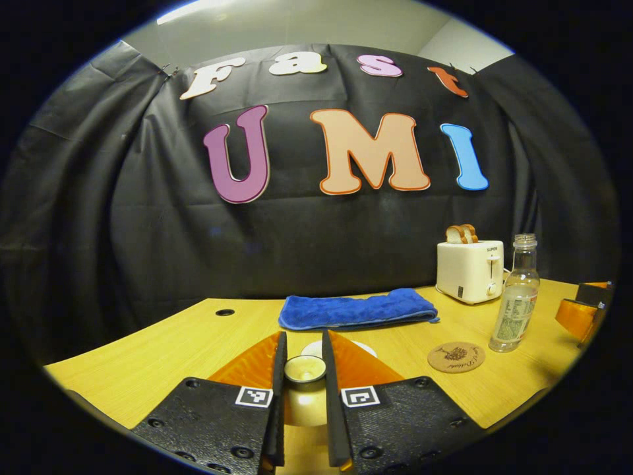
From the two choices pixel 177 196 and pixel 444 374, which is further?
pixel 177 196

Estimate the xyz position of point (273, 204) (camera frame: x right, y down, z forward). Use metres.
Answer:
(-0.121, -0.108, 0.585)

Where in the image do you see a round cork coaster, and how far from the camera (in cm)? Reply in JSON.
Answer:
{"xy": [456, 357], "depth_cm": 20.5}

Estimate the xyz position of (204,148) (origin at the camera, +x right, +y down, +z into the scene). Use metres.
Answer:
(-0.378, -0.349, 0.590)

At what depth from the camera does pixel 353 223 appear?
582mm

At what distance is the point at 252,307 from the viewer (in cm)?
55.1

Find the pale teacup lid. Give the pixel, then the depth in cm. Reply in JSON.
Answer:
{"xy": [305, 369], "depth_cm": 9.0}

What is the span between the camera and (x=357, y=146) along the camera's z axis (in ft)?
1.832

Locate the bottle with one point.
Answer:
(515, 297)

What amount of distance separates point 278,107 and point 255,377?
2.517 ft

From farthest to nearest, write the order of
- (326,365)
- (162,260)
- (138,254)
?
1. (162,260)
2. (138,254)
3. (326,365)

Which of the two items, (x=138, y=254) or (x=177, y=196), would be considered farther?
(x=177, y=196)

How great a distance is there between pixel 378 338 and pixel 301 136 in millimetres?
621

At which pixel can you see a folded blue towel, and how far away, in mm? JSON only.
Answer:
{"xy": [357, 308], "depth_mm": 408}

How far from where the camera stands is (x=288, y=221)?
1.937ft

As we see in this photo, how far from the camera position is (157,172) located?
21.38 inches

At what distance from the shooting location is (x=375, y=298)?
47.3 cm

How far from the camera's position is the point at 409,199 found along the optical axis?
571 mm

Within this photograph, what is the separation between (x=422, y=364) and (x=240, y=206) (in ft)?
2.032

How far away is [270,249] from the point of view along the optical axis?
23.74 inches

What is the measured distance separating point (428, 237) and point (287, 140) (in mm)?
538
